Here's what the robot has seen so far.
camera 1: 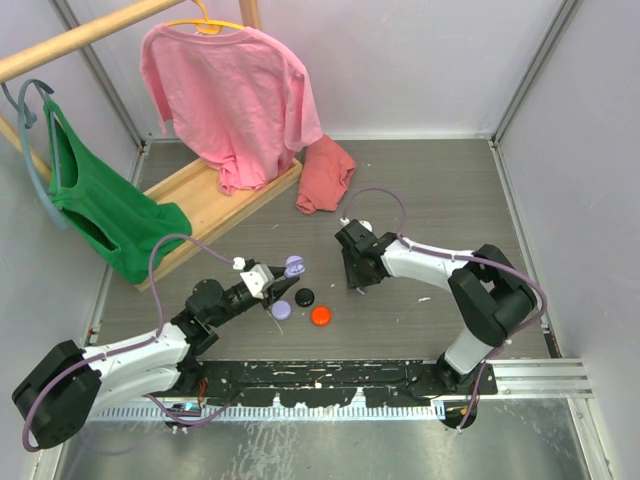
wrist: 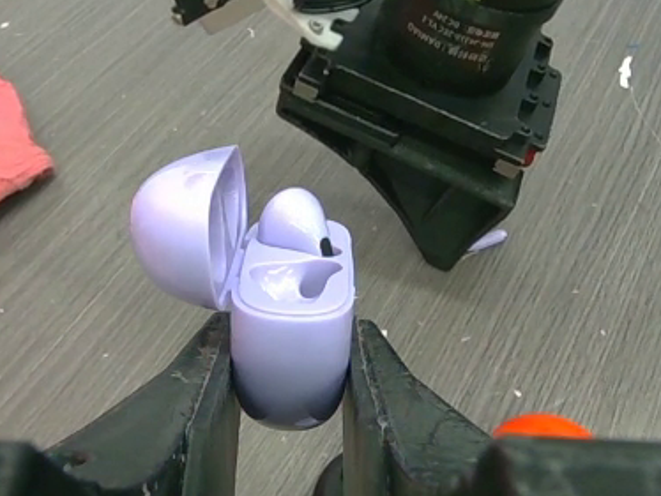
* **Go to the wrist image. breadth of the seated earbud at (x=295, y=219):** 1.2cm
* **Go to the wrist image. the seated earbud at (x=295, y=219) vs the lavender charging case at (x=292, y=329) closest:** the lavender charging case
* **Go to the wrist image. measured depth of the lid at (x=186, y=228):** 11.0cm
